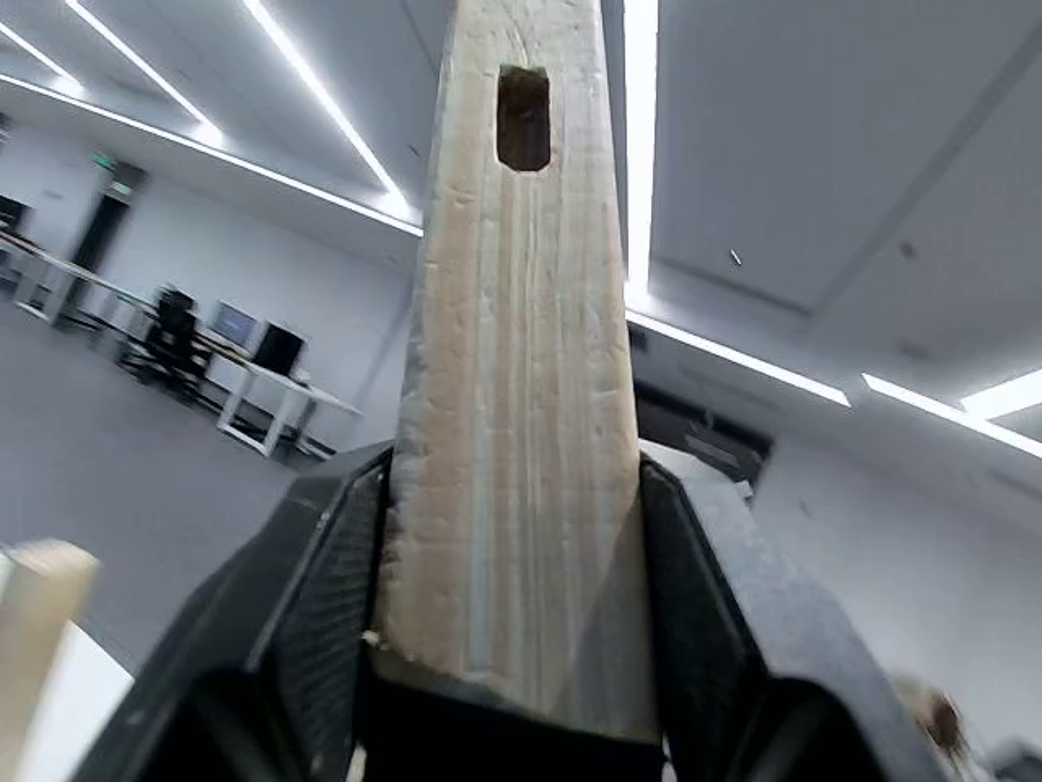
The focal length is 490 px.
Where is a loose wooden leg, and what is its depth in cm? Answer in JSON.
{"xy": [521, 328], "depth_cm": 8.9}
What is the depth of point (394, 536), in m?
0.074
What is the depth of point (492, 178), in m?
0.099
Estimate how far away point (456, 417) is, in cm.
8.1
